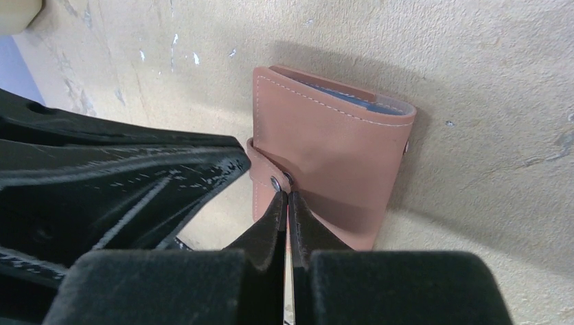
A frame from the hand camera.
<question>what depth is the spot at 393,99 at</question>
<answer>approximately 12 cm</answer>
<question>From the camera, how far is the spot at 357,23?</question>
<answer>approximately 12 cm</answer>
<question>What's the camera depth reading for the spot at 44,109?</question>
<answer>approximately 11 cm</answer>
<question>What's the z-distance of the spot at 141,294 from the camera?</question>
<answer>approximately 3 cm</answer>
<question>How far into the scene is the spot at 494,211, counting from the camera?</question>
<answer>approximately 11 cm</answer>
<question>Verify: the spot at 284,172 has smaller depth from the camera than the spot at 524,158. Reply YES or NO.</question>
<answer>NO</answer>
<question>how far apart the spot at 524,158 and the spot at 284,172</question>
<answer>approximately 10 cm</answer>
